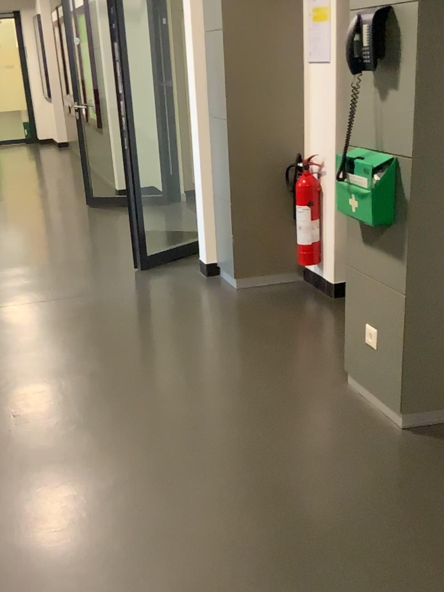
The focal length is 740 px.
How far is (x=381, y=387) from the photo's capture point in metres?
3.15

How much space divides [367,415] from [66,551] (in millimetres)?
1437

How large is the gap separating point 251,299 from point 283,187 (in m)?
0.76

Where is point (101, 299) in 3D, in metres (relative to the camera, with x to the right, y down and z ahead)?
(-0.80, 0.03, 4.93)

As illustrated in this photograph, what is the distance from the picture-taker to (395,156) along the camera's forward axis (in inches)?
111

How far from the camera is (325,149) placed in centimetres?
450

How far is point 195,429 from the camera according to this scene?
3147mm

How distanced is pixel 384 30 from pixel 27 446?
212 cm

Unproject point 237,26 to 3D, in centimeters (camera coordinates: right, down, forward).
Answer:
(9, -158, 451)

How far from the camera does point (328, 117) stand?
4477 mm

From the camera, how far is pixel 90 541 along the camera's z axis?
95.5 inches

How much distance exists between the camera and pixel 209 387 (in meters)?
3.54

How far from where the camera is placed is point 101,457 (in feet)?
9.68

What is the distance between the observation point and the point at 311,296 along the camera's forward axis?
4815 millimetres

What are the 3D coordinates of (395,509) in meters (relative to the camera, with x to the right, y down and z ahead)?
(0.59, 0.73, 2.51)

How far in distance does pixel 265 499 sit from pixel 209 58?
3049 millimetres

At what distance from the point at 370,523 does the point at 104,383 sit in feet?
5.36
